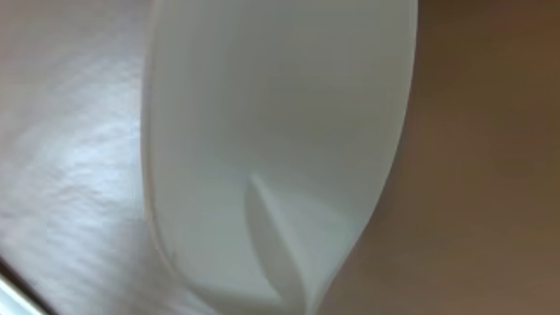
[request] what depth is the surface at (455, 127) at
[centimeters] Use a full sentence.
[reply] The distance from the camera to the surface at (455, 127) comes out to 17.1 centimetres.
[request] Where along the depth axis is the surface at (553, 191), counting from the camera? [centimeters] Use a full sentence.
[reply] The distance from the camera to the surface at (553, 191) comes out to 18.0 centimetres.
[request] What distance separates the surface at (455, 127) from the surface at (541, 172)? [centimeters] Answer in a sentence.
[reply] A straight line from the surface at (455, 127) to the surface at (541, 172) would be 3.3 centimetres long.
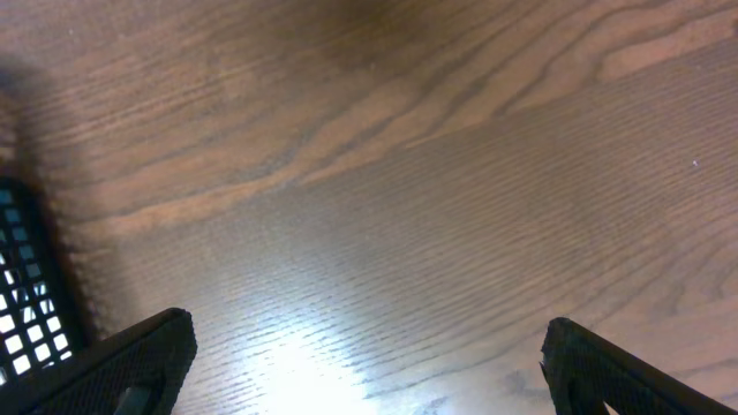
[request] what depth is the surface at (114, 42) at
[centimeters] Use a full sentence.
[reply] The distance from the camera to the surface at (114, 42) comes out to 25.1 centimetres.
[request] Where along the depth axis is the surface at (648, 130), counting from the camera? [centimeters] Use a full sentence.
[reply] The distance from the camera to the surface at (648, 130) comes out to 26.4 centimetres.
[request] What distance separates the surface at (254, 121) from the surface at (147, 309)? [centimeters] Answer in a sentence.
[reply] A straight line from the surface at (254, 121) to the surface at (147, 309) would be 15.3 centimetres long.
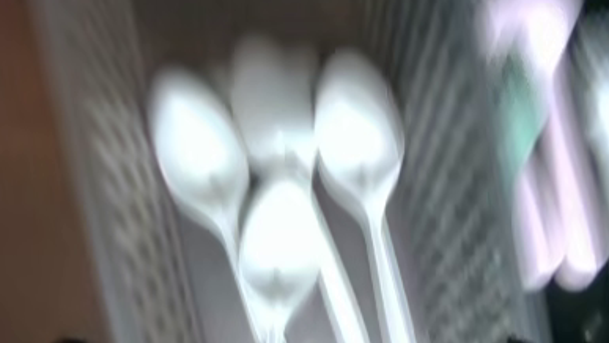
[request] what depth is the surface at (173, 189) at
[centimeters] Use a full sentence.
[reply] The distance from the camera to the surface at (173, 189) comes out to 23.4 centimetres.
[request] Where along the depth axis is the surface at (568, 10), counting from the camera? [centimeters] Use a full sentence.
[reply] The distance from the camera to the surface at (568, 10) comes out to 24.1 centimetres.
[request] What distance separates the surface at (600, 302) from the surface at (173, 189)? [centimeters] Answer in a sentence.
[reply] A straight line from the surface at (600, 302) to the surface at (173, 189) would be 21.2 centimetres long.
